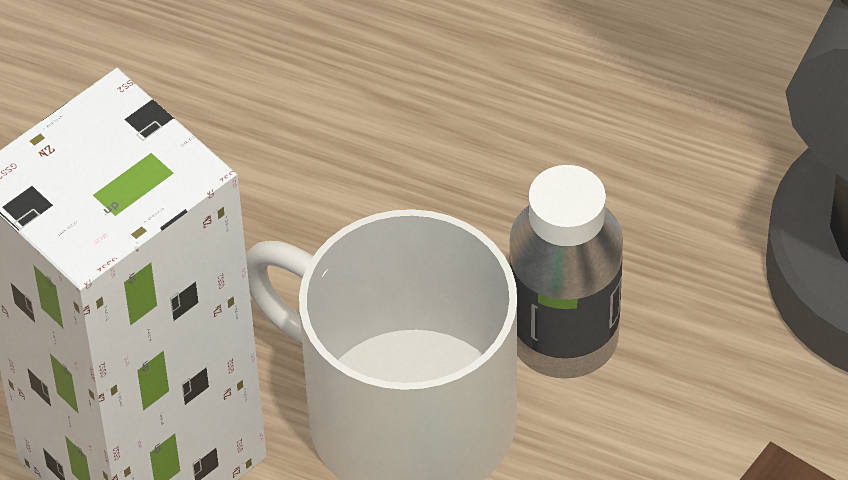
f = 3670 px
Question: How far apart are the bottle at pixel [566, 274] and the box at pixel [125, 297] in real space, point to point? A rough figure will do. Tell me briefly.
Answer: About 0.2 metres, straight-line.

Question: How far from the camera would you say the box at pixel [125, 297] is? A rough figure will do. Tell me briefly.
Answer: About 1.3 metres from the camera.

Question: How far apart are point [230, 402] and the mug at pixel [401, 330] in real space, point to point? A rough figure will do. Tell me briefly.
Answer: Straight line: 0.1 metres.

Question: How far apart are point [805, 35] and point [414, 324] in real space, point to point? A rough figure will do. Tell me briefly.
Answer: I get 0.2 metres.

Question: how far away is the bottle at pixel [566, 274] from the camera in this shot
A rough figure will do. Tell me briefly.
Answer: 1.4 metres.

